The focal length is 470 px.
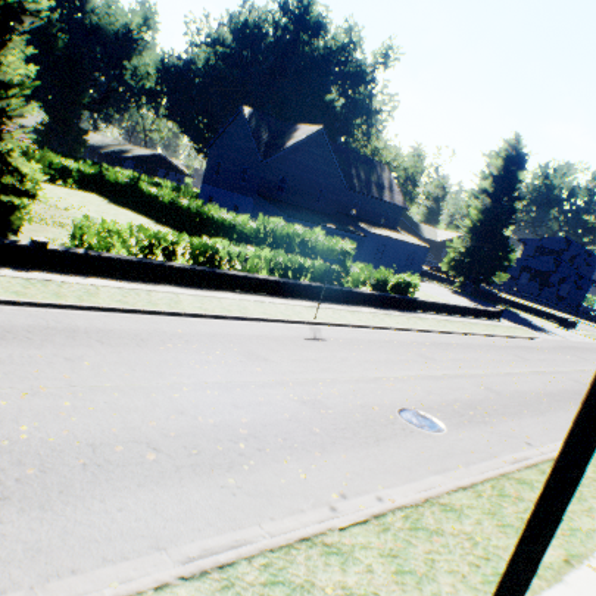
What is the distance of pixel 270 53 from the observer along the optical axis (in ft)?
194

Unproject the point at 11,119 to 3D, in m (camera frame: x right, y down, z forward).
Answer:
(-8.69, -5.35, 14.03)

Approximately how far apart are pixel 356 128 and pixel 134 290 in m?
54.9

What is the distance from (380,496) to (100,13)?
262ft

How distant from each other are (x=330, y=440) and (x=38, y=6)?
1364 centimetres

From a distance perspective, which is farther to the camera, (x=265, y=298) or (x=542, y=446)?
(x=265, y=298)

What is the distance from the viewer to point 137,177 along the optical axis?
6066cm

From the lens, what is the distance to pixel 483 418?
12.8 m

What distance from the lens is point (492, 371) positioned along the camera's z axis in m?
18.5

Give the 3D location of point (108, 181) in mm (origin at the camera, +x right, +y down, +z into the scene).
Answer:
(-17870, -10804, 43735)

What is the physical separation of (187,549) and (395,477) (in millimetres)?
4280

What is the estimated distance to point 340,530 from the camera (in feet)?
20.6

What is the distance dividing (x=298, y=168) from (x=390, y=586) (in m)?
41.4

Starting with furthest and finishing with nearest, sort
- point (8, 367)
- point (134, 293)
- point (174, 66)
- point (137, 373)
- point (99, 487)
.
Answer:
1. point (174, 66)
2. point (134, 293)
3. point (137, 373)
4. point (8, 367)
5. point (99, 487)

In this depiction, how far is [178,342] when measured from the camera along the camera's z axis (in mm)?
11815

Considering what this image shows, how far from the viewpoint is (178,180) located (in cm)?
7424

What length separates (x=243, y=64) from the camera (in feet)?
179

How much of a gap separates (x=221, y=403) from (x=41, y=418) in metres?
3.26

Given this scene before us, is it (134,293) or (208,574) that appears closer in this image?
(208,574)

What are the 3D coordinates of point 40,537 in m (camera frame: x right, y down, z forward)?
(-2.78, 2.59, 4.84)

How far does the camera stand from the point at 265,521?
6177 millimetres

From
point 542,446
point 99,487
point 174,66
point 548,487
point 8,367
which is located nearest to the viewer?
point 548,487

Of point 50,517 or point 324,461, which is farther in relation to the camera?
point 324,461
